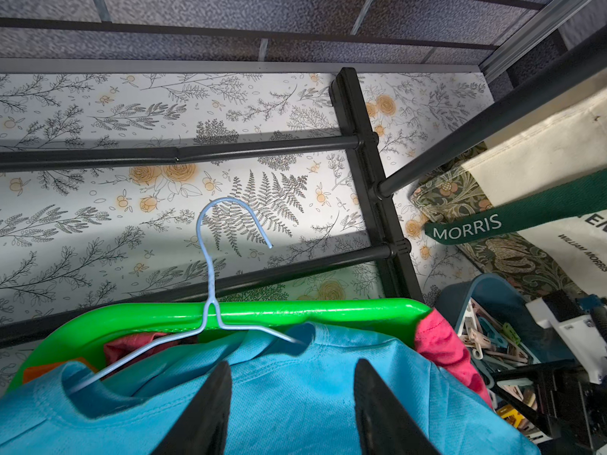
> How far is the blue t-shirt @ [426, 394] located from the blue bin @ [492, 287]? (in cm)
23.0 centimeters.
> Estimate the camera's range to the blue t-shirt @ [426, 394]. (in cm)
22.5 centimeters.
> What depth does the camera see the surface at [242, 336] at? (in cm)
22.3 centimeters.
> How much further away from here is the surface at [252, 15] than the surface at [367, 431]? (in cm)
27.2 centimeters.
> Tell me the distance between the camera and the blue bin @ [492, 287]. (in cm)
37.9 centimeters.
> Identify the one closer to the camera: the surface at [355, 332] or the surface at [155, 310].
The surface at [155, 310].
